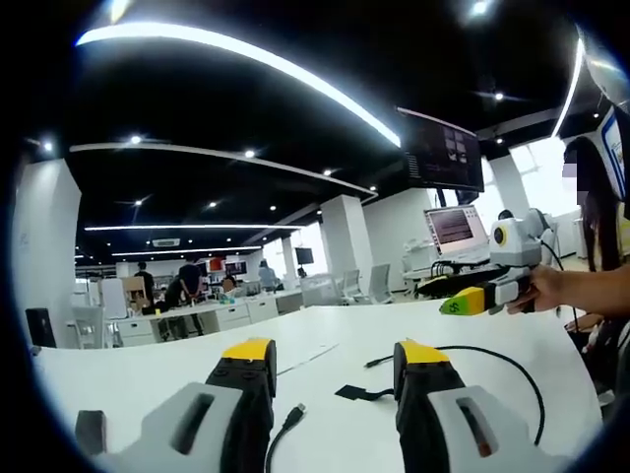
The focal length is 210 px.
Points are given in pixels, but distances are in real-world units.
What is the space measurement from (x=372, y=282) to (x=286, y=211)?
386.9cm

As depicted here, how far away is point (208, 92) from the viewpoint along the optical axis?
1.511 meters

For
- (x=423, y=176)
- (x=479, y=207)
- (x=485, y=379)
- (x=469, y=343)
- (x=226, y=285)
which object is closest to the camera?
(x=485, y=379)

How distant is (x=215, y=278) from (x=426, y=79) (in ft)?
22.139

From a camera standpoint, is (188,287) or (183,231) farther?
(183,231)

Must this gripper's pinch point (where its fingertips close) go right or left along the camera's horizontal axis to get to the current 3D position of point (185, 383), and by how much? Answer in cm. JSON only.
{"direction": "left", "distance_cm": 33.4}

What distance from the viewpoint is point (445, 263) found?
74.4cm

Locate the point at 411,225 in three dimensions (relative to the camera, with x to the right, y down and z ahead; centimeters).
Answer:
(198.8, -44.8, 488.5)

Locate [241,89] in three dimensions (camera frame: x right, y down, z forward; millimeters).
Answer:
(-995, -1698, 1665)

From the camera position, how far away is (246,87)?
65.47 inches

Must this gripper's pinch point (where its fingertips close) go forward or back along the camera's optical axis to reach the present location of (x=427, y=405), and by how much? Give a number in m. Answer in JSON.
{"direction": "back", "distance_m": 0.073}

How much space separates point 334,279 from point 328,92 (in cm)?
216.3

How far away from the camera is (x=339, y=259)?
465.1cm

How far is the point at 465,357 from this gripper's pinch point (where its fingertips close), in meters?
0.338

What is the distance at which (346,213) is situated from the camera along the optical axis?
14.928ft

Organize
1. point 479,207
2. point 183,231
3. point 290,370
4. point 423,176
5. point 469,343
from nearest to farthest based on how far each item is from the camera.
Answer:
point 469,343, point 290,370, point 423,176, point 479,207, point 183,231

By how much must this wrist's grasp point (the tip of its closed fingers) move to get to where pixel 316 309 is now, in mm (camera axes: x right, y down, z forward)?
(-85, 332, 1028)

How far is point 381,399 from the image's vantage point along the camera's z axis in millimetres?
246

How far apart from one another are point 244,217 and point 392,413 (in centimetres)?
564.6

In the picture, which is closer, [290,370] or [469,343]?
[469,343]

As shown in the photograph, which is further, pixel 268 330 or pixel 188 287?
pixel 188 287

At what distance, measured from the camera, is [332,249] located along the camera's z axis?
189.75 inches

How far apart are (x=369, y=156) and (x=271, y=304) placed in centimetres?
307.0

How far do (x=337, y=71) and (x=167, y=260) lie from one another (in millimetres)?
6682

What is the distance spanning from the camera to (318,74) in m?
1.375

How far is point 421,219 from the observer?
15.380 feet

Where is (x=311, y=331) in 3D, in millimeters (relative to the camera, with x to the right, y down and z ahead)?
(-74, 323, 713)
